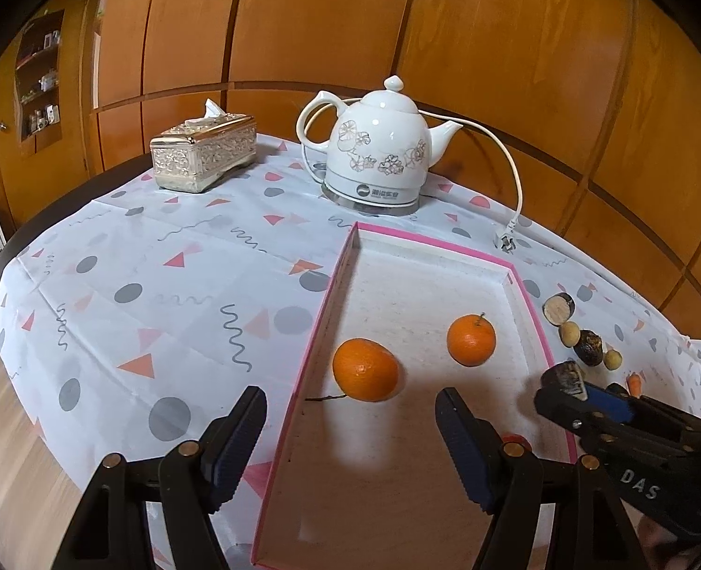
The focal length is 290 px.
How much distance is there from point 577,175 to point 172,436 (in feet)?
2.130

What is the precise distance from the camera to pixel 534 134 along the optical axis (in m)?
0.371

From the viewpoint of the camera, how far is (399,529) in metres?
0.112

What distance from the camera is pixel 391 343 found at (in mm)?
217

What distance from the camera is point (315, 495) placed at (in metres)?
0.123

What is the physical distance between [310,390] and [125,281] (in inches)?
8.62

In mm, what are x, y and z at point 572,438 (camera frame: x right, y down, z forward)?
(156, 102, 134)

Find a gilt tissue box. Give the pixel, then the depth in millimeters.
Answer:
(203, 150), 357 millimeters

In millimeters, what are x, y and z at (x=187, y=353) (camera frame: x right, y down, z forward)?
(-118, 47, 180)

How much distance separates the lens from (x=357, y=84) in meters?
0.440

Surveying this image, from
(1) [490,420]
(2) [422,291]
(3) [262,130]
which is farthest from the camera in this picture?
(3) [262,130]

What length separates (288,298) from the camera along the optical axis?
9.54 inches

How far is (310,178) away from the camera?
453 mm

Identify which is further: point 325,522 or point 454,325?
point 454,325

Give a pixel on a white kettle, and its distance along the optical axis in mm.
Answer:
[376,150], 337 mm

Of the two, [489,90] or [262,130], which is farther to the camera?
[262,130]

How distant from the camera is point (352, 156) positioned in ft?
1.150

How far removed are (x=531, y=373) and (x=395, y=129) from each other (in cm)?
31.7

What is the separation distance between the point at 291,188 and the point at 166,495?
0.423m

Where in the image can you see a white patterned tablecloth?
(133, 286)
